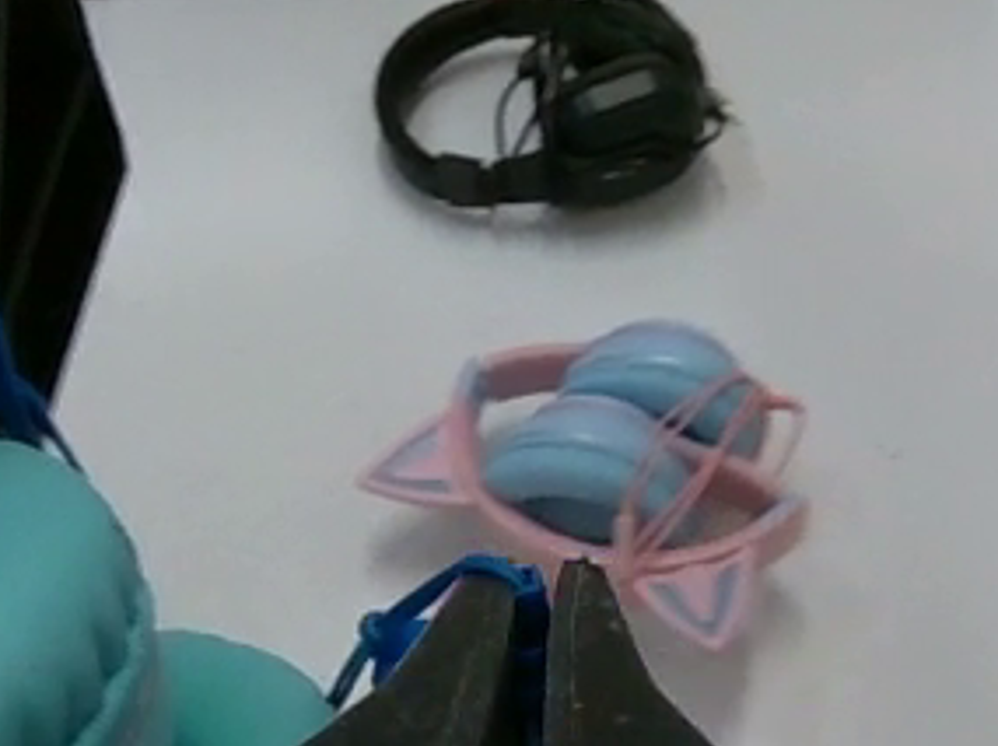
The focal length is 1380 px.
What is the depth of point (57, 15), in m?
0.189
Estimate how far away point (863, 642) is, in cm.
57.8
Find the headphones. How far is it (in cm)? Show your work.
Location: (628, 110)
Opposite edges: (423, 192), (668, 10)
Size in the image = sqrt((668 - 423)^2 + (192 - 10)^2) = 305 px
Real size: about 16.5 cm
Distance from the camera = focal length * real size / size in the image = 1380 * 16.5 / 305 = 74.7 cm
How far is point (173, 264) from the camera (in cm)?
71.8
